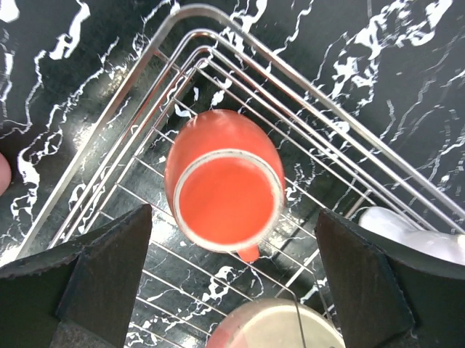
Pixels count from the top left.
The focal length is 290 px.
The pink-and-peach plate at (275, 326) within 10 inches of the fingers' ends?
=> yes
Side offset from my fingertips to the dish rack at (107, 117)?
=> left: 4.4 inches
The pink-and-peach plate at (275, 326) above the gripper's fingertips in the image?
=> no
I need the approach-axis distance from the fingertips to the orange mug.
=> approximately 0.3 inches
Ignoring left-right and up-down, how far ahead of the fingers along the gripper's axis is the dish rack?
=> approximately 4.8 inches
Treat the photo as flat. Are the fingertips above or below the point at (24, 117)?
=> below
